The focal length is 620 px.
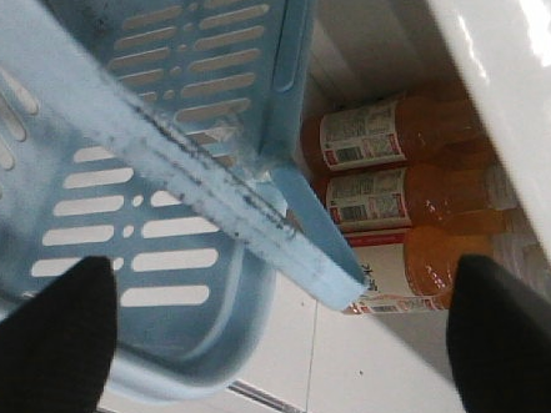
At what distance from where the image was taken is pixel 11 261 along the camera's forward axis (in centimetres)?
33.7

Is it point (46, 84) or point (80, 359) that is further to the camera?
point (46, 84)

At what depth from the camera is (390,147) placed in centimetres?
58.2

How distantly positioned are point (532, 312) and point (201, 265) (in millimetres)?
197

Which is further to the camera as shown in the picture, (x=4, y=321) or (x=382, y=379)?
(x=382, y=379)

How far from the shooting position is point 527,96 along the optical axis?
0.483 ft

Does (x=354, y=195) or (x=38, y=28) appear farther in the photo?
(x=354, y=195)

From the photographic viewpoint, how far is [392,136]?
0.58 metres

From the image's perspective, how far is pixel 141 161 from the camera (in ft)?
0.51

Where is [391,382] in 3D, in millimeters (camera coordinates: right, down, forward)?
(147, 220, 805)

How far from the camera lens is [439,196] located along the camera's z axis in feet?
1.85

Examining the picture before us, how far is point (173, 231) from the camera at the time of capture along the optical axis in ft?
0.98

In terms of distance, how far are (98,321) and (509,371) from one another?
66 millimetres

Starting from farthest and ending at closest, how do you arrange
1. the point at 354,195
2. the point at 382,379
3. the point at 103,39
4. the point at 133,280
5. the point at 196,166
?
the point at 382,379 → the point at 354,195 → the point at 103,39 → the point at 133,280 → the point at 196,166

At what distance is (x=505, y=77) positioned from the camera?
13.9cm

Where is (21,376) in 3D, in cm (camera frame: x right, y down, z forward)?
(-3.1, 2.1, 8.0)

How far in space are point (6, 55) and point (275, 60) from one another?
0.21m

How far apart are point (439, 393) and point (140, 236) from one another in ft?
2.54

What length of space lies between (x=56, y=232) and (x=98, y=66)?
0.680ft

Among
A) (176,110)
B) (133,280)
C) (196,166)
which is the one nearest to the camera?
(196,166)

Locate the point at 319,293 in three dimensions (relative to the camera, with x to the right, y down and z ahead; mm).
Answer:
(15, 30, 215)

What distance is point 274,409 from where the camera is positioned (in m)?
0.57
